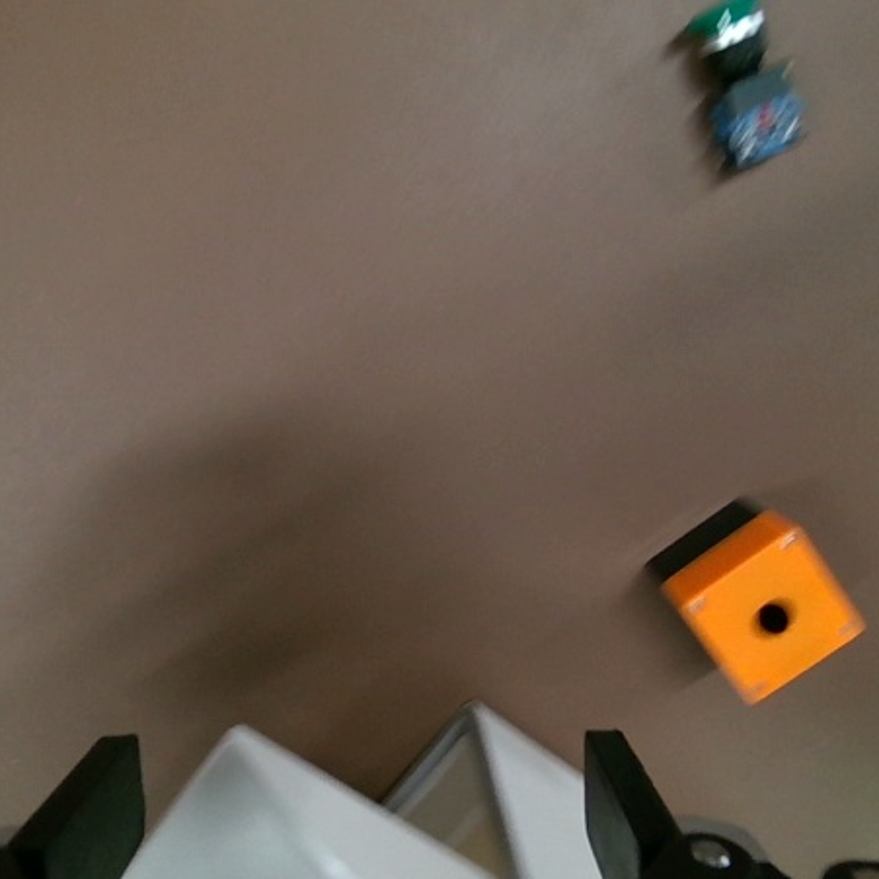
Q: With the gripper opened to 10cm, will the orange box fit between the fingers? Format: JSON
A: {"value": true}
Q: How much distance lies between the green-capped button at (733, 32) and the orange box at (761, 603), point to point? Use centimetres. Format: JSON
A: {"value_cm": 29.4}
